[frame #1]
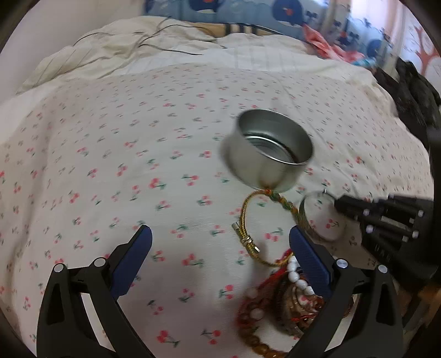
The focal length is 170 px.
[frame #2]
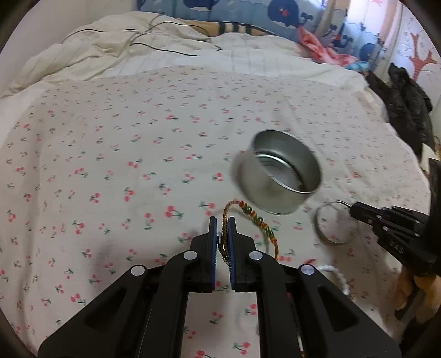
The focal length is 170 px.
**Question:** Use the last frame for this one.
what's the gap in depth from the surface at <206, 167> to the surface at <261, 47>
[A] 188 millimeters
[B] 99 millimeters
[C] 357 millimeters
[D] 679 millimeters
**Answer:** C

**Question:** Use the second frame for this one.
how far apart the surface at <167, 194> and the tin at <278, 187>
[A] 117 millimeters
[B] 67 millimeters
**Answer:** A

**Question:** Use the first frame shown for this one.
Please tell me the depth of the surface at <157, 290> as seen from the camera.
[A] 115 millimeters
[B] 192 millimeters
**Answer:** A

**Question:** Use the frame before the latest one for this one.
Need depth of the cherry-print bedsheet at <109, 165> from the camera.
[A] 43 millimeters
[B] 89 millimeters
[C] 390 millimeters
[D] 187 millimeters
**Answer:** D

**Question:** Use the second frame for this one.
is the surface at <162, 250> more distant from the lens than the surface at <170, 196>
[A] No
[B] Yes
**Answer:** A

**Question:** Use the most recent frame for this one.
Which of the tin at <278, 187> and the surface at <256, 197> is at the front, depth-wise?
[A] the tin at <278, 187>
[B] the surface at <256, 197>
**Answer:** A

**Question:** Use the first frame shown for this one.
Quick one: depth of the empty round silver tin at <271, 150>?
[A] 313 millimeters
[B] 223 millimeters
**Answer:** B

